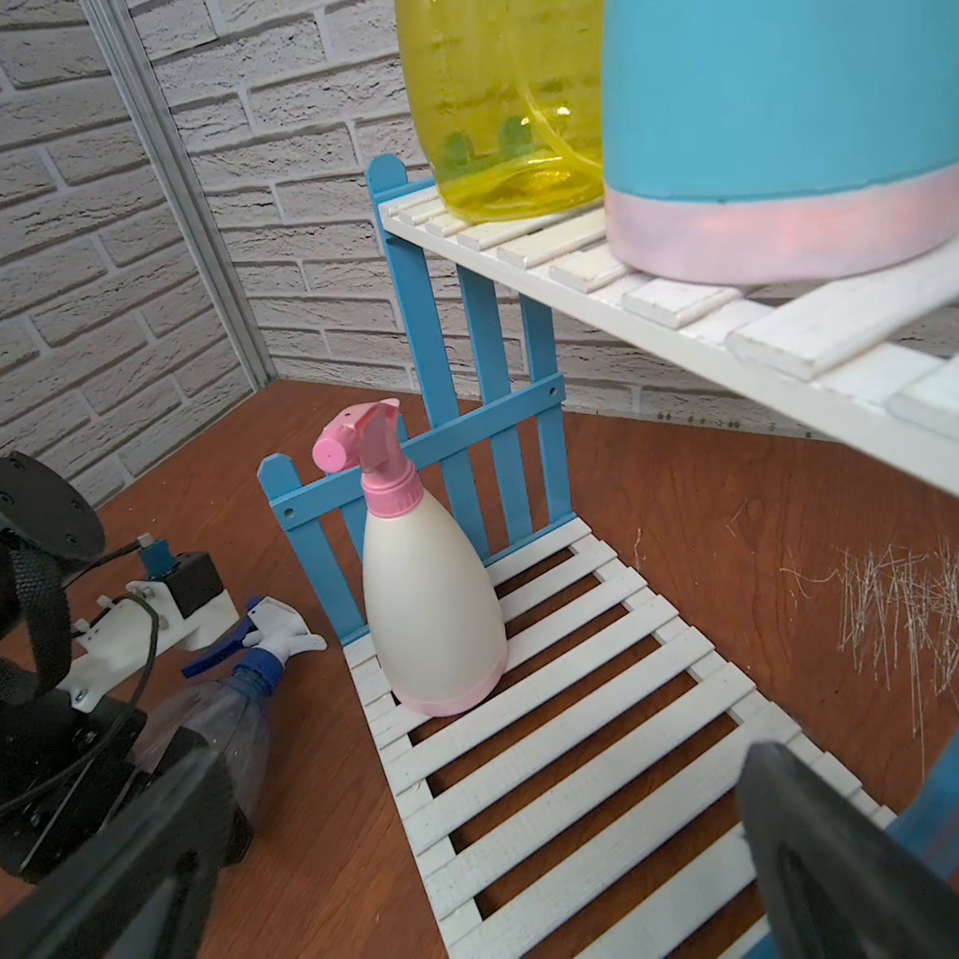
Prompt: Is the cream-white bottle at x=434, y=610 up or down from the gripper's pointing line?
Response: down

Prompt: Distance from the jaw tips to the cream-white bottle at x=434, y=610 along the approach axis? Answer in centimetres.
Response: 18.4 cm

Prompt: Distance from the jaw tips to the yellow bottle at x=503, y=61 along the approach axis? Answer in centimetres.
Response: 14.6 cm

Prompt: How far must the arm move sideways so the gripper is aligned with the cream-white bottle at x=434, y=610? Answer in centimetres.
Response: left by 3.5 cm

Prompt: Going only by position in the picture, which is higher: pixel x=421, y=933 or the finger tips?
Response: the finger tips

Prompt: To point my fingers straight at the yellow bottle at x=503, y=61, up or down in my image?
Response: up

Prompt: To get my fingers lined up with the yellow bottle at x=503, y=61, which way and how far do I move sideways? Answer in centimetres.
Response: right by 0.3 cm

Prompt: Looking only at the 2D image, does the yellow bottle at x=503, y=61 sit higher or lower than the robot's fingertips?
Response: higher

